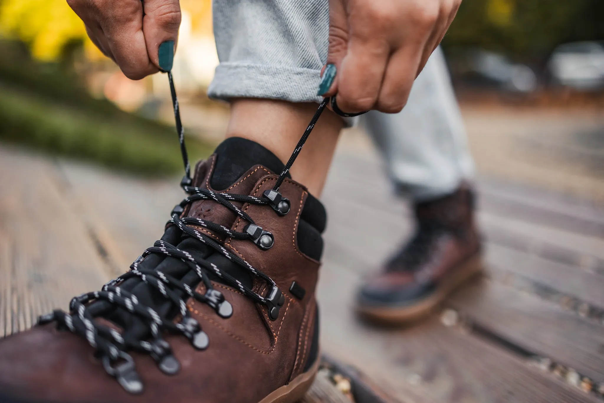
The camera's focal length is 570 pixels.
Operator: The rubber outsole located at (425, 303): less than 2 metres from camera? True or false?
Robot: True
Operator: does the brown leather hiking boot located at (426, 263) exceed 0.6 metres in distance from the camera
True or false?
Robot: True
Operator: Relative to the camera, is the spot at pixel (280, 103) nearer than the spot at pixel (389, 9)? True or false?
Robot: False
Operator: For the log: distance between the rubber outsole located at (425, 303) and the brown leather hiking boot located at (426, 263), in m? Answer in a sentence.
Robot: They're about 0.060 metres apart.
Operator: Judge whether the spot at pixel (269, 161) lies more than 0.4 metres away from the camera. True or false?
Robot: True
